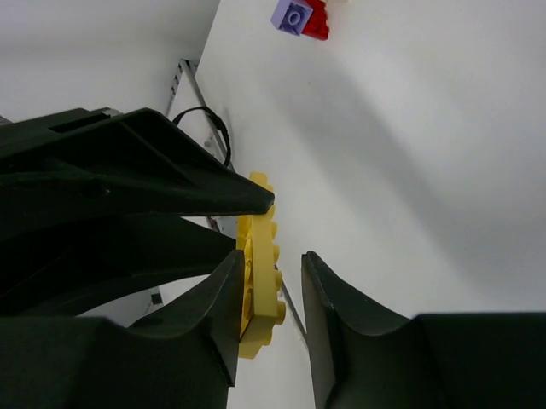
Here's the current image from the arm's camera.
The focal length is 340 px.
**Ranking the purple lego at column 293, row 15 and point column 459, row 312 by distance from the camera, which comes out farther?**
My answer is the purple lego at column 293, row 15.

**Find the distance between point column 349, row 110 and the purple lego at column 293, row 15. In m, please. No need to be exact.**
Around 0.12 m, point to point.

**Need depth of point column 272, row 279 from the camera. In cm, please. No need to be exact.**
It's about 13 cm away.

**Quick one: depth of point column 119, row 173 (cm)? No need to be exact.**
Somewhere near 14 cm.

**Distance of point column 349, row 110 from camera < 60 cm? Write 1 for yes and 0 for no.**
1

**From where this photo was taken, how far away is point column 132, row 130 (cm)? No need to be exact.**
15 cm from the camera.

